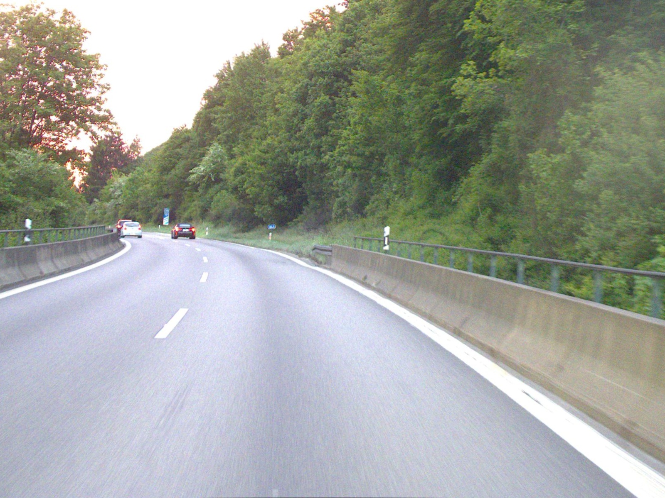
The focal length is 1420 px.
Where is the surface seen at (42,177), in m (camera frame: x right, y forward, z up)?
(-16.09, 78.71, 3.94)

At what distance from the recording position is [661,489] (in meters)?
8.40

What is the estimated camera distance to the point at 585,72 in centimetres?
4645

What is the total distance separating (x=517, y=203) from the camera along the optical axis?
56.5 m

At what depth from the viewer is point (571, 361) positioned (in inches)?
530

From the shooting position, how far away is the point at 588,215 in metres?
42.1

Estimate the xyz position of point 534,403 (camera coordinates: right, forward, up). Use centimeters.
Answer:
(173, 1225, -132)

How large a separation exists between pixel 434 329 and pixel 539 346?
498 cm

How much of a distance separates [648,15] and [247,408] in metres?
38.0

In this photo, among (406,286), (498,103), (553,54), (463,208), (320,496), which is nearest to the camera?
(320,496)

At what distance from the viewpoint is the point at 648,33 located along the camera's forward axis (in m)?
46.3

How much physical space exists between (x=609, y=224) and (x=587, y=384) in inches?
993

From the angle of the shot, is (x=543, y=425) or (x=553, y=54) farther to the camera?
(x=553, y=54)

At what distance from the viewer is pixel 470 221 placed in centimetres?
5495

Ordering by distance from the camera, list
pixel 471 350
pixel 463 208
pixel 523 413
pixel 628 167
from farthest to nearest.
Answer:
pixel 463 208 > pixel 628 167 > pixel 471 350 > pixel 523 413

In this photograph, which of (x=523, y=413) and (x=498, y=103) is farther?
(x=498, y=103)

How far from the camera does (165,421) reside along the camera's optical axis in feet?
36.1

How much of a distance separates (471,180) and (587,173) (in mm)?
17180

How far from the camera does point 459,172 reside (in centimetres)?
6920

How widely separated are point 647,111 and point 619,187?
2.25 metres

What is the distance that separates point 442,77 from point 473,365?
50495mm

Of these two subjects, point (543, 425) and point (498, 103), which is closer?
point (543, 425)

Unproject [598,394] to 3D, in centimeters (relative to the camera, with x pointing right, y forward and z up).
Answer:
(219, 1178, -120)
